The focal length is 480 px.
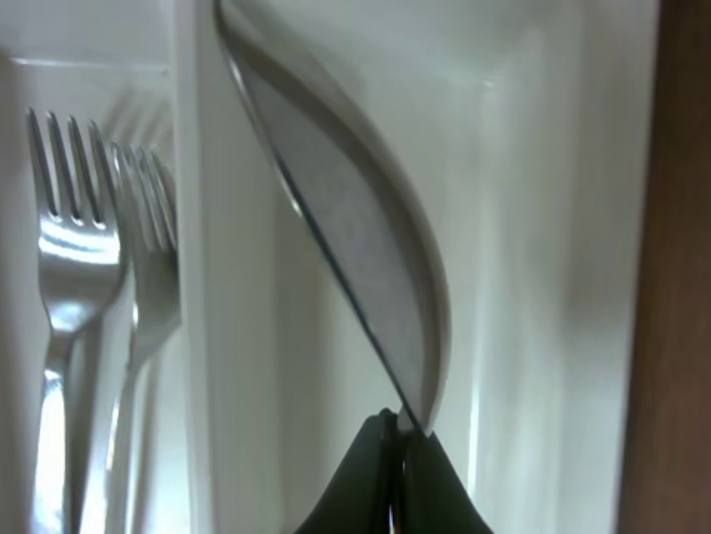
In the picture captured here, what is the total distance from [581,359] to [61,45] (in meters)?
0.215

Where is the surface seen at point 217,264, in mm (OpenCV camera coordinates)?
(-46, -1, 165)

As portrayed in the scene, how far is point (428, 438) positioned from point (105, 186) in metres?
0.142

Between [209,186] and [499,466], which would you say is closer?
[209,186]

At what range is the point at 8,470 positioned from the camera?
17.9 centimetres

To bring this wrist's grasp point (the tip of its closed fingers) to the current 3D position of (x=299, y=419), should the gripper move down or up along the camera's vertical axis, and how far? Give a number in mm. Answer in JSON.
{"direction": "down", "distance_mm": 22}

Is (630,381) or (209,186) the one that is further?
(630,381)

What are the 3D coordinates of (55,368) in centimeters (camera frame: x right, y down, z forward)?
(-10.4, 3.5, 17.6)

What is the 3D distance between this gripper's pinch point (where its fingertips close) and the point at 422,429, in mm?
14

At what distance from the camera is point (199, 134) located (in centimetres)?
15.3

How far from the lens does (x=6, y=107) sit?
165mm

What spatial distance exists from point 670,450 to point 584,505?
43mm

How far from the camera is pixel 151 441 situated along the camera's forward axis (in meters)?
0.180

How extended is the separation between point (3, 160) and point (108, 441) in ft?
0.335

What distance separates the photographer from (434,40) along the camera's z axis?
0.161m

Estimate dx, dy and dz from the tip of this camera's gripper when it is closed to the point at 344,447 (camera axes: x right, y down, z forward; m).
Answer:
(-0.011, 0.034, 0.089)

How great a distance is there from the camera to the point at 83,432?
179mm

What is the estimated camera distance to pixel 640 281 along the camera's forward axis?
0.597ft

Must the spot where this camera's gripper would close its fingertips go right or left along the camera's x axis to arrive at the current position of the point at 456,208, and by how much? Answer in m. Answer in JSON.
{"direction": "right", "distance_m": 0.030}

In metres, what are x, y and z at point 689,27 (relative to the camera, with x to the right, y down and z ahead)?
(0.127, -0.091, 0.172)

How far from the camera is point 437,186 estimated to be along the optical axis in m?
0.175

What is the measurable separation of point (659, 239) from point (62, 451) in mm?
237

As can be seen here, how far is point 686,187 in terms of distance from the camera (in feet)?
0.586

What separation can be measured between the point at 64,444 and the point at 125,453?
0.82 inches

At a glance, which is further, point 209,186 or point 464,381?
point 464,381
